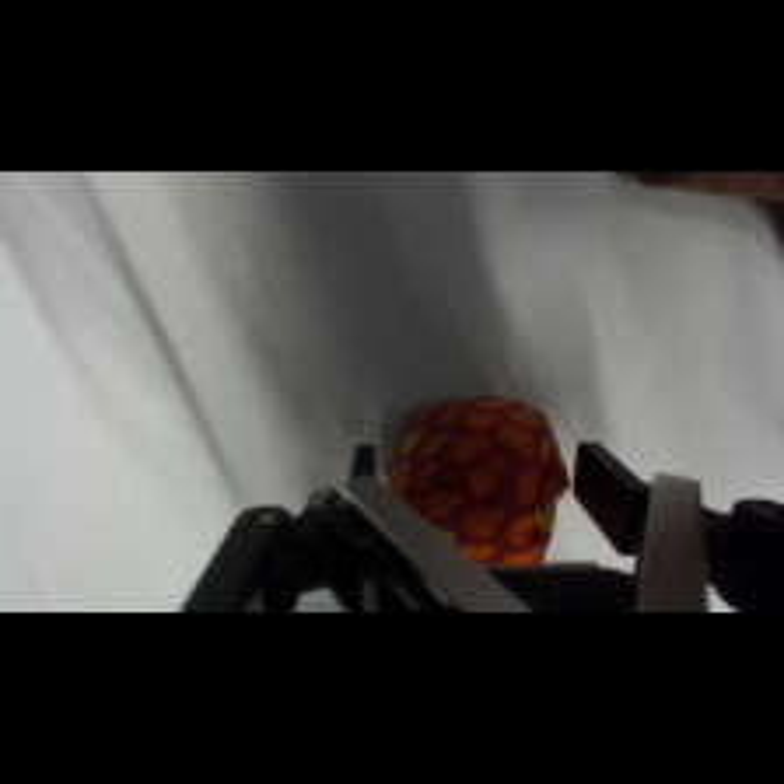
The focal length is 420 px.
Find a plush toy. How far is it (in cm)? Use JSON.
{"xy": [488, 474], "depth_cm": 14.1}
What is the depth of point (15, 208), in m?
0.163
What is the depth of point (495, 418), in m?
0.153
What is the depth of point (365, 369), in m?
0.182
